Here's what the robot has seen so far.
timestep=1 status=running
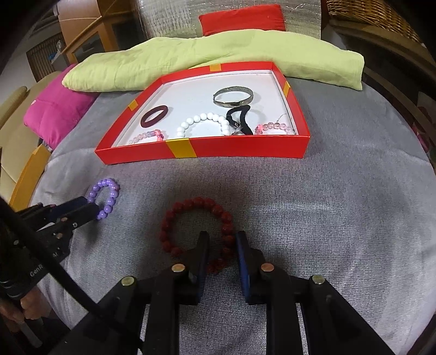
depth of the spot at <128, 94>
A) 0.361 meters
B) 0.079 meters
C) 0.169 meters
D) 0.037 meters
A
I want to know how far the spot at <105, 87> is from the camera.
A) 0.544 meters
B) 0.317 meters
B
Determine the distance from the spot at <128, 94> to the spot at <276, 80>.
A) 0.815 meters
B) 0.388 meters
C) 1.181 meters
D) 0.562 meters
B
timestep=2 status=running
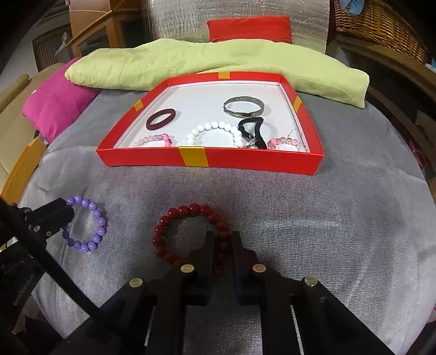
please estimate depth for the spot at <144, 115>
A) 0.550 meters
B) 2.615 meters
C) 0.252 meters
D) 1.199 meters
C
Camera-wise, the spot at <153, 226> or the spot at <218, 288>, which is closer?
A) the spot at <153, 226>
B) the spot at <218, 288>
B
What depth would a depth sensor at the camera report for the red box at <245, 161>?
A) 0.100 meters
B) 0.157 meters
B
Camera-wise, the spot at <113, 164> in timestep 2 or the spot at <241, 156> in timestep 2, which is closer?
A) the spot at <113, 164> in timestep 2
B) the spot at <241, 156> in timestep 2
B
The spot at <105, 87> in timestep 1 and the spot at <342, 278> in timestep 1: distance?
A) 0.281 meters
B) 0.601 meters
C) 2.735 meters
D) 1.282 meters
B
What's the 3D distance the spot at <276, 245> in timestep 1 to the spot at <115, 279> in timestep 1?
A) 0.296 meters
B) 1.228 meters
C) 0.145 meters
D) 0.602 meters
C
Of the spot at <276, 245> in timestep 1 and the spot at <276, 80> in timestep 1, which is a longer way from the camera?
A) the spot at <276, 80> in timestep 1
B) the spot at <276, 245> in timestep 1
A
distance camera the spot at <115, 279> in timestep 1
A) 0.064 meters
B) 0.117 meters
B
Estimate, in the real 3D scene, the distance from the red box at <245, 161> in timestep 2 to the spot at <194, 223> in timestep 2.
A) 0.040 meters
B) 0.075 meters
B
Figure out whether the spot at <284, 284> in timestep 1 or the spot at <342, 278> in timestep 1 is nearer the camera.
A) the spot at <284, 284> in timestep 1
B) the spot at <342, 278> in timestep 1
A
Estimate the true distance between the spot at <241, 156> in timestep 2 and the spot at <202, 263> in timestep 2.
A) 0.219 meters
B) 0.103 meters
B
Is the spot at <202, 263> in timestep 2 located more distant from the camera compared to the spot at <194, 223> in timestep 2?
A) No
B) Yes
A
